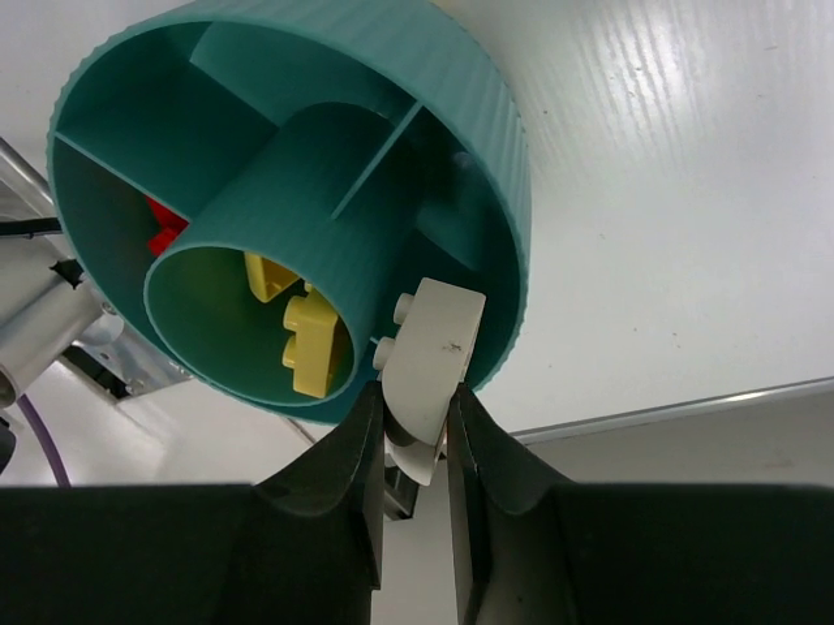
Input: Putting the white brick located at (430, 352) into the spot the red brick located at (163, 224) currently occupies means moving it which way in the image, right or left?
Output: left
Input: For an arm entering from the right edge of the camera's view, which of the central cup or the white brick located at (430, 352) is first in line?
Output: the white brick
Input: From the point of view of a person staring straight into this camera, is the central cup toward their right or left?
Output: right
Input: In a 1x2 grid whose cells are indexed by decreasing x, which cell contains the red brick located at (163, 224), column 0 or column 1?
Output: column 1
